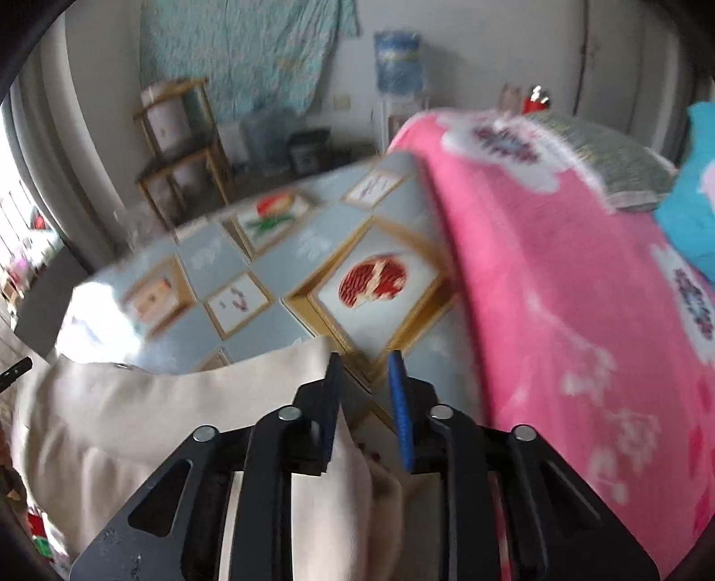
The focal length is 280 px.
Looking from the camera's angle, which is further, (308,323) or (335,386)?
(308,323)

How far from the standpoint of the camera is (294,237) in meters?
0.302

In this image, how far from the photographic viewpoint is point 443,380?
0.173 meters

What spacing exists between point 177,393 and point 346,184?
1.013 ft

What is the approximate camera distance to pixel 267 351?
0.712 ft

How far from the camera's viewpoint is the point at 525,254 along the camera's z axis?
0.219 meters

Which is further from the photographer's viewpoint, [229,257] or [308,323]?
[229,257]

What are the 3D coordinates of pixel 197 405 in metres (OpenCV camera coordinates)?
(-0.119, 0.080, 0.158)

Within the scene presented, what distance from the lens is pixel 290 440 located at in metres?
0.068

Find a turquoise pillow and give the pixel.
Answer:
(697,192)

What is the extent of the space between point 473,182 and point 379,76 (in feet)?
4.723

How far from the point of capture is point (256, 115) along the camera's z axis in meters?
1.256

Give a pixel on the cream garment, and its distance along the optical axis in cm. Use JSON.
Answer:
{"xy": [157, 416], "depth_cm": 15.1}

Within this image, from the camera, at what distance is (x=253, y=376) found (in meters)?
0.172

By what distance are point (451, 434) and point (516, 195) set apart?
0.982ft

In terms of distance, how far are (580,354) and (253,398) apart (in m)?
0.244

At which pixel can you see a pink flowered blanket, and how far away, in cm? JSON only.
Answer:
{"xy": [559, 291], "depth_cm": 19.5}

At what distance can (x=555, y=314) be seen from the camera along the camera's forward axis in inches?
7.22

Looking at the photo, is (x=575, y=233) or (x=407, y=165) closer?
(x=575, y=233)

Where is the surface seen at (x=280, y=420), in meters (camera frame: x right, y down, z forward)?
(-0.024, 0.037, 0.071)
